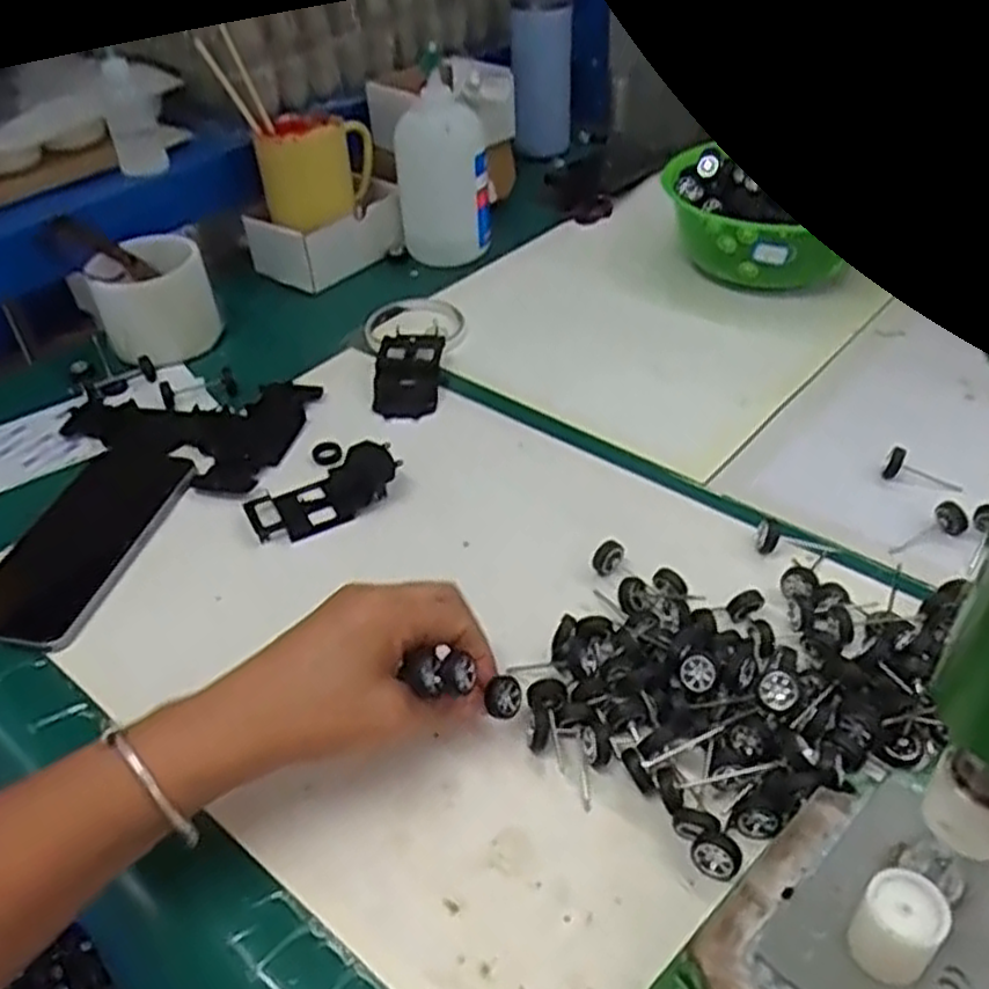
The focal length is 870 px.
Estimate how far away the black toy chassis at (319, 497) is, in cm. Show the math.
Edges: (258, 538), (402, 460)
True size ≈ 10.4 cm
Size in pixels = sqrt((402 - 258)^2 + (538 - 460)^2) = 164 px
Distance from the camera = focal length * true size / size in pixels = 870 * 10.4 / 164 = 55.2 cm
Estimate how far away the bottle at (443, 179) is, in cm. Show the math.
Edges: (441, 65), (459, 266)
True size ≈ 17.4 cm
Size in pixels = sqrt((459 - 441)^2 + (266 - 65)^2) = 202 px
Distance from the camera = focal length * true size / size in pixels = 870 * 17.4 / 202 = 74.9 cm
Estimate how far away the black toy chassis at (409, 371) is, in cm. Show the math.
Edges: (409, 334), (409, 418)
True size ≈ 6.2 cm
Size in pixels = 418 - 334 = 84 px
Distance from the camera = focal length * true size / size in pixels = 870 * 6.2 / 84 = 64.2 cm
